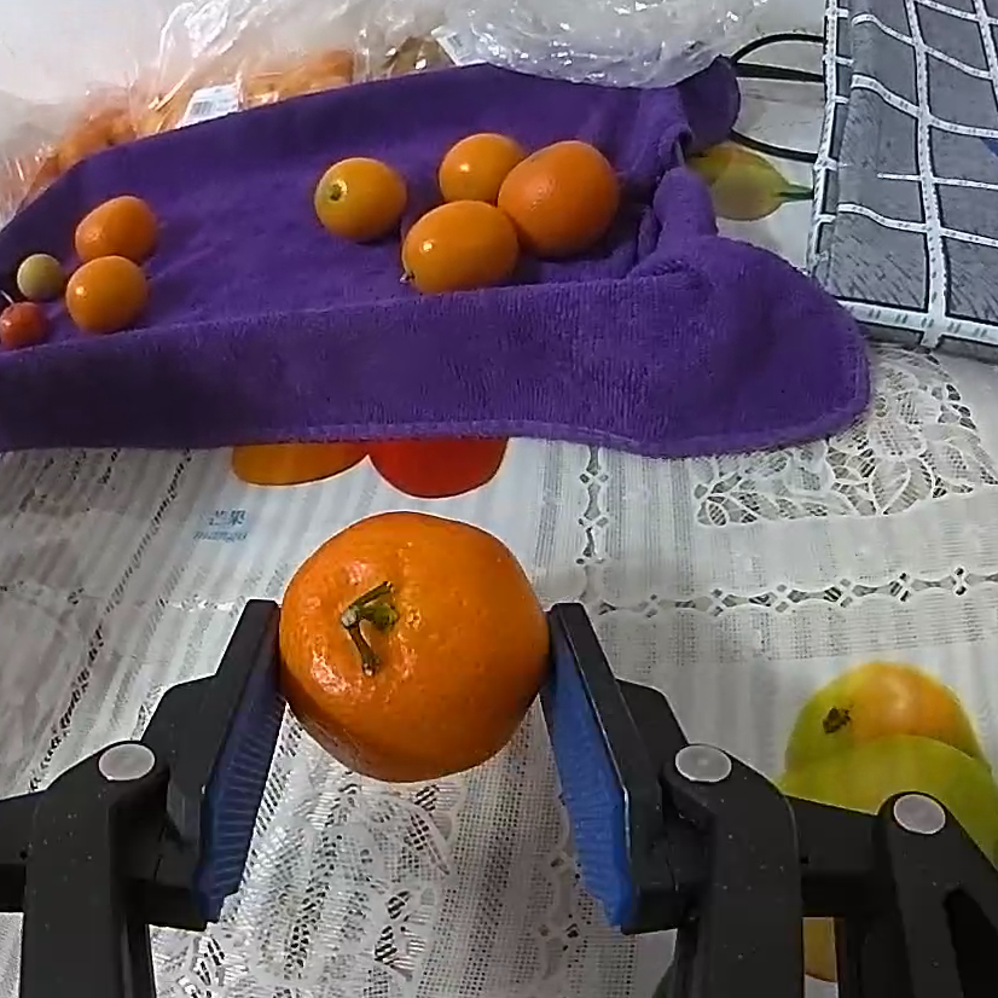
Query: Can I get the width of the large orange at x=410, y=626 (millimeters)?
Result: Somewhere near 38mm.
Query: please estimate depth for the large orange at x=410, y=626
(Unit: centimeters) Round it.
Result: Around 10cm.
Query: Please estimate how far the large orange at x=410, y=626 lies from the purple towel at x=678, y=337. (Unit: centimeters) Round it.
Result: roughly 10cm
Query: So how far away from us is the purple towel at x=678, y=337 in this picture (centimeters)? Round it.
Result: I'd say 16cm.
